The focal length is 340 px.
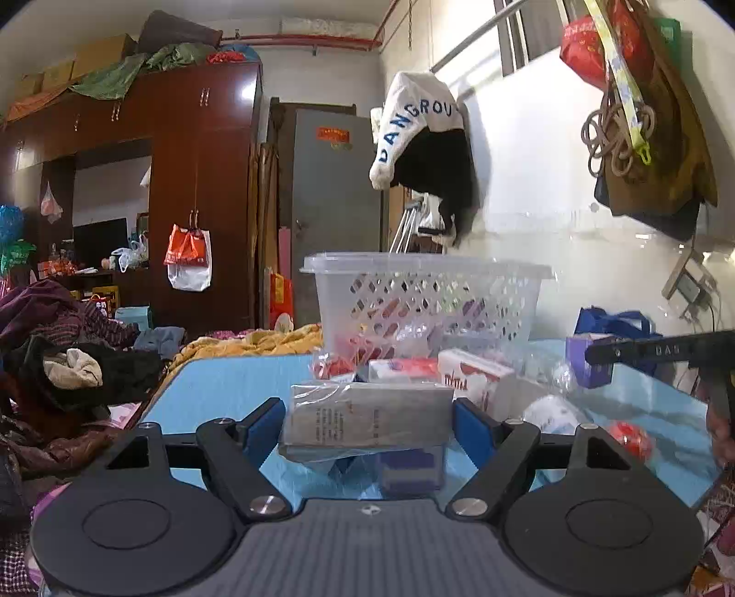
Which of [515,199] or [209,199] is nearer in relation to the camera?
[515,199]

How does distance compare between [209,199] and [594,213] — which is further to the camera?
[209,199]

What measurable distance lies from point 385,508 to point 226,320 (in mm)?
2592

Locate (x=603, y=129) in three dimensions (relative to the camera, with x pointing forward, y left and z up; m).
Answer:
(0.513, -0.508, 0.422)

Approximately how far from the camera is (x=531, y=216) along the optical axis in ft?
3.56

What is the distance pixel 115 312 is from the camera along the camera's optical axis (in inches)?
81.62

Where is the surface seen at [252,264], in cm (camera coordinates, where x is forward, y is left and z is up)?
(251.0, 88.5, 47.4)

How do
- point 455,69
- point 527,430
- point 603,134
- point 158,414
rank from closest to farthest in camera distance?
point 527,430 → point 158,414 → point 603,134 → point 455,69

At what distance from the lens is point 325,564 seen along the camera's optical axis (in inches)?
1.83

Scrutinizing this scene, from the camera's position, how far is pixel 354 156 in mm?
2700

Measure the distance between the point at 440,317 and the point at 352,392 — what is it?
0.803 ft

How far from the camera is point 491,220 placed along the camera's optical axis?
52.75 inches

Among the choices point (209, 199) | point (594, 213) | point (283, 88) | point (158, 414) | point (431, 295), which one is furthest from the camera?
point (283, 88)

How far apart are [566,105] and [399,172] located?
2.442 feet

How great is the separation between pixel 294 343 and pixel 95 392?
2.375ft

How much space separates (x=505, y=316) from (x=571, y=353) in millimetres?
92

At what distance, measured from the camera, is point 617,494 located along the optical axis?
0.05 m

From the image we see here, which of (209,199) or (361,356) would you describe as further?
(209,199)

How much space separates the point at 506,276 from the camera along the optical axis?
0.34 metres

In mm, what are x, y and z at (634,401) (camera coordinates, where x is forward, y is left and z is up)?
(287, -297, -84)

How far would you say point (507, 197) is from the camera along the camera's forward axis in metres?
1.21

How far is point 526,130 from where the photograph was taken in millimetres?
1028

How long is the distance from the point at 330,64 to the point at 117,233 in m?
2.52
